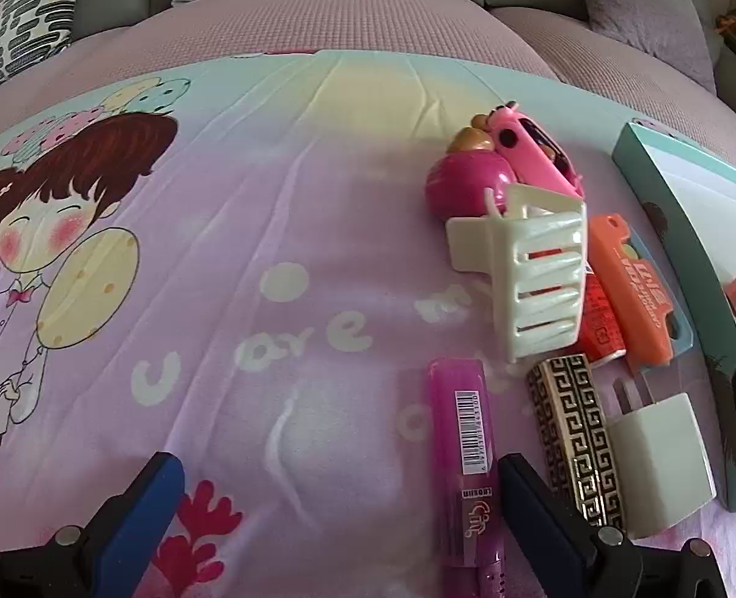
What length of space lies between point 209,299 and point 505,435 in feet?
0.389

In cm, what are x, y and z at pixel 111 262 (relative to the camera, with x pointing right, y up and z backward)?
(-11.8, 2.1, -14.6)

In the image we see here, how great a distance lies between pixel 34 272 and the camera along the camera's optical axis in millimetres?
144

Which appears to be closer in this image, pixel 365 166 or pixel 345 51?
pixel 365 166

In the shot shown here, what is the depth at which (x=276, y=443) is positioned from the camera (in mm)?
108

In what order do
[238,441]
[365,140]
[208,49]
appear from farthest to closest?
[208,49]
[365,140]
[238,441]

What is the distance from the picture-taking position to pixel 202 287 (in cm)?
13.8

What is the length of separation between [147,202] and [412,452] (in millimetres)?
169

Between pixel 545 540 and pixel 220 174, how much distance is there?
198 mm

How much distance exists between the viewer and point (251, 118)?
202 mm

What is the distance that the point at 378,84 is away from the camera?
0.748ft

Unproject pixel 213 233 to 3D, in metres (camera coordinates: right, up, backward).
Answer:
(-0.066, 0.030, -0.152)

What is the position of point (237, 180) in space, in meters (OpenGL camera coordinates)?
(-0.062, 0.059, -0.170)

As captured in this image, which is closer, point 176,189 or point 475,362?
point 475,362

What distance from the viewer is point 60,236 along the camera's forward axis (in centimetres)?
15.4

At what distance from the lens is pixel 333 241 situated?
151 millimetres

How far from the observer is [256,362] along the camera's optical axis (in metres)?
0.123

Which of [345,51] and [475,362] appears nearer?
[475,362]

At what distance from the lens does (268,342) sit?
5.01 inches

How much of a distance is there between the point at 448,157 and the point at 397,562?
14.3 centimetres

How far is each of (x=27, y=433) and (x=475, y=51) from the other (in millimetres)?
470

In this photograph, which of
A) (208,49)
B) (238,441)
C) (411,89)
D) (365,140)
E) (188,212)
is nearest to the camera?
(238,441)

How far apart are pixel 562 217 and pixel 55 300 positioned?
209 mm
